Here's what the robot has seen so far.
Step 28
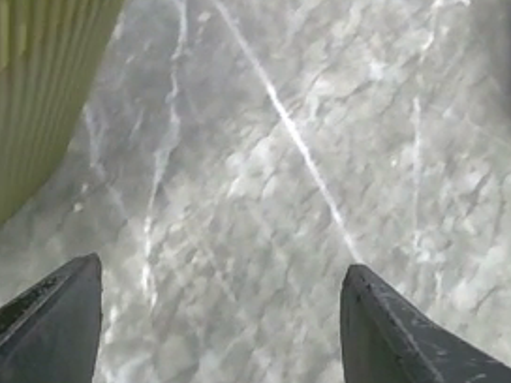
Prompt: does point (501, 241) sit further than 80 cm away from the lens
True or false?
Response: false

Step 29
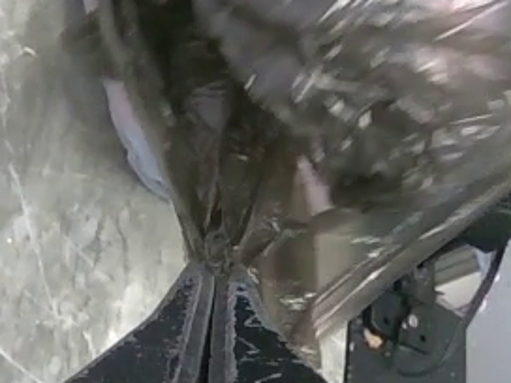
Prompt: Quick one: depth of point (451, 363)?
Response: It's roughly 58.9 cm from the lens.

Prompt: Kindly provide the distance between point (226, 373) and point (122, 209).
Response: The distance is about 38.1 cm.

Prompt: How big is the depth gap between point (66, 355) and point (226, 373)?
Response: Something like 31.3 cm.

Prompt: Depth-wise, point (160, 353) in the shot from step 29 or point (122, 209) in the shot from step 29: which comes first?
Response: Point (160, 353) in the shot from step 29, I think.

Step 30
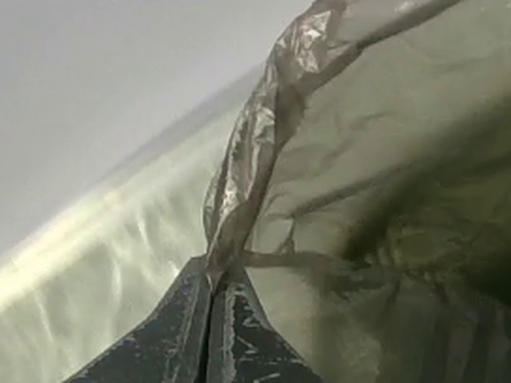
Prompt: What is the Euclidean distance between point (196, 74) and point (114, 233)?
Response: They're about 14.9 cm apart.

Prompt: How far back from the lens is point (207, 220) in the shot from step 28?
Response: Looks like 38.2 cm.

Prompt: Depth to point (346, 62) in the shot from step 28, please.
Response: It's 43.4 cm away.

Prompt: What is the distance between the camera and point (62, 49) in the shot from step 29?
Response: 48.1 cm.

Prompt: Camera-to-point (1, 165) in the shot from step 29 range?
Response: About 42.2 cm.

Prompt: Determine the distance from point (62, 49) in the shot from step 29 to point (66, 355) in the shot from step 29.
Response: 20.1 cm

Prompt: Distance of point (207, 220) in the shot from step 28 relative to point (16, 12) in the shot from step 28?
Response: The distance is about 24.4 cm.

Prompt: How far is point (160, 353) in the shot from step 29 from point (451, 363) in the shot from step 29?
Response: That's roughly 53.4 cm.

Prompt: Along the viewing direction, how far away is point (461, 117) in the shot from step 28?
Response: Somewhere near 44.6 cm.

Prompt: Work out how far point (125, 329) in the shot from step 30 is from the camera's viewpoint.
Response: Around 56.0 cm.

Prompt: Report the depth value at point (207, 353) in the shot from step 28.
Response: Depth: 36.2 cm.

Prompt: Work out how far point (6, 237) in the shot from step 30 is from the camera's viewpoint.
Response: Looks like 61.2 cm.

